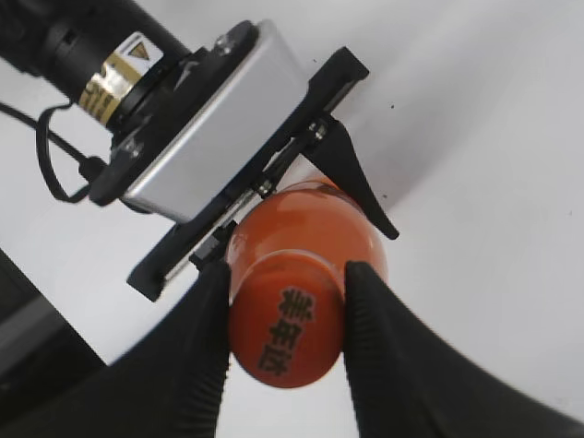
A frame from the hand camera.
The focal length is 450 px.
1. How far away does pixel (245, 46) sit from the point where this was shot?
I'd estimate 13.7 centimetres.
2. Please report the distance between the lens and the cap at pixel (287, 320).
10.3 centimetres from the camera.
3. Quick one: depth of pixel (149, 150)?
13.9 centimetres.
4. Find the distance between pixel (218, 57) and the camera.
Around 14.2 centimetres.
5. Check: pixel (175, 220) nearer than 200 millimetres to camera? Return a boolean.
true
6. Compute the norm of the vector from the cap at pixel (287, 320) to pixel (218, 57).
My estimate is 8.6 centimetres.
